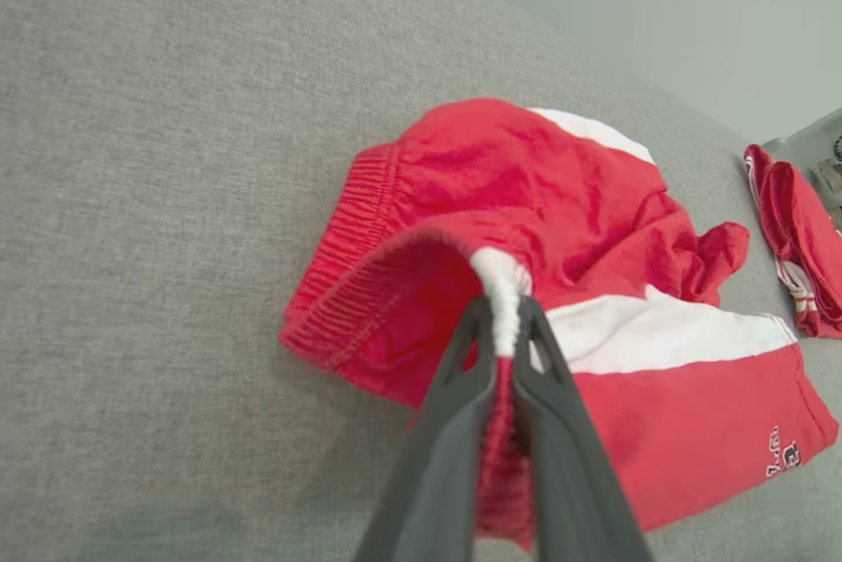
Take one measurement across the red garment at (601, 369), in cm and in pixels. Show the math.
True size ≈ 20.6 cm
Edges: (371, 149), (732, 495)
Apparent size = sqrt((732 - 371)^2 + (495 - 149)^2) = 500 px
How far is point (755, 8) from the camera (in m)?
0.73
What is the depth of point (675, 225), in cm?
26.7
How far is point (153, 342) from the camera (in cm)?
14.4
